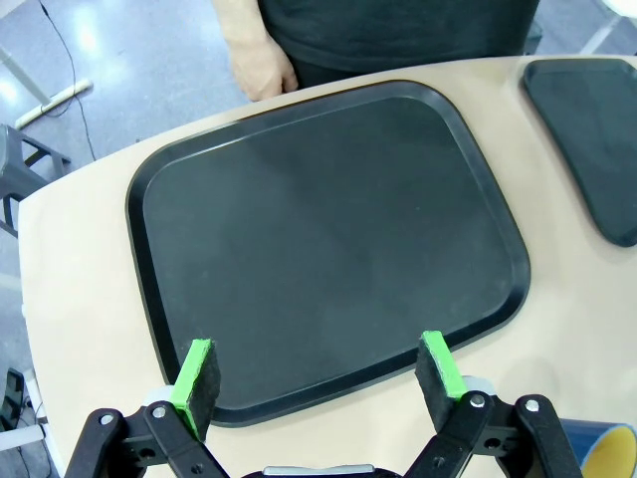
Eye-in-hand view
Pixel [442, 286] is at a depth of 30.7 cm.
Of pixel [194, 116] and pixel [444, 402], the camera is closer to pixel [444, 402].
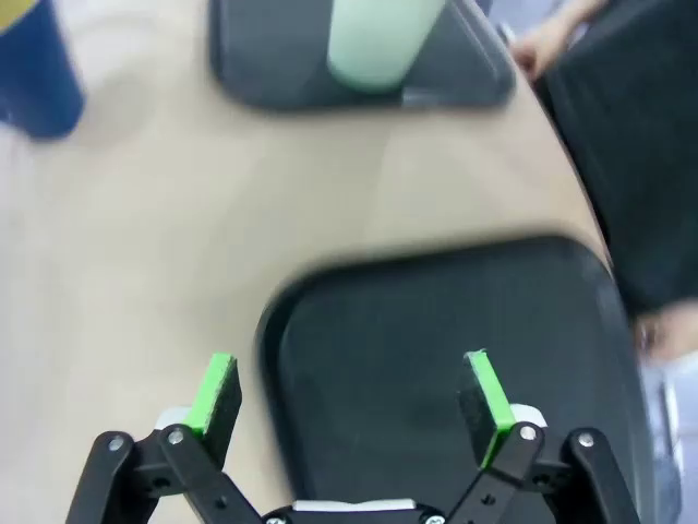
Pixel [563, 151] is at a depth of 30.9 cm.
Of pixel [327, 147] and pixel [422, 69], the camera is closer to pixel [327, 147].
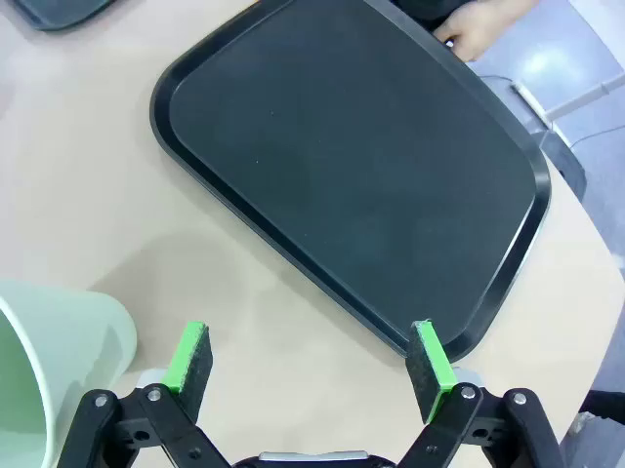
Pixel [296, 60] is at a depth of 27.7 cm.
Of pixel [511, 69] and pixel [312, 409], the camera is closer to pixel [312, 409].
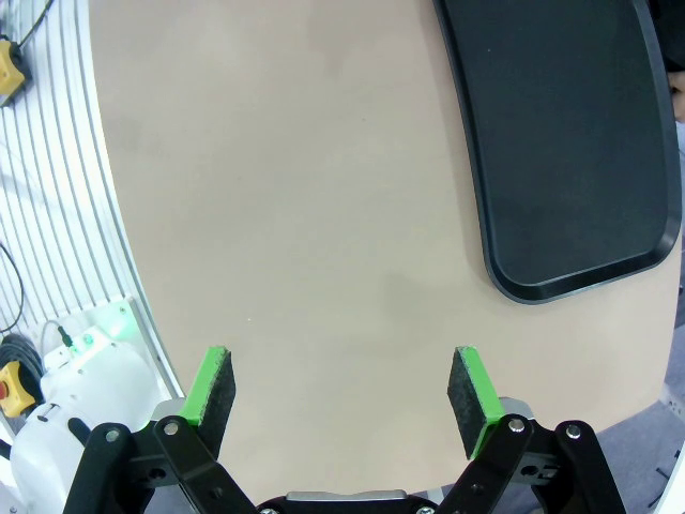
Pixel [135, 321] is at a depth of 47.9 cm.
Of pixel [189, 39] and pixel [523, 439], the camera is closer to pixel [523, 439].
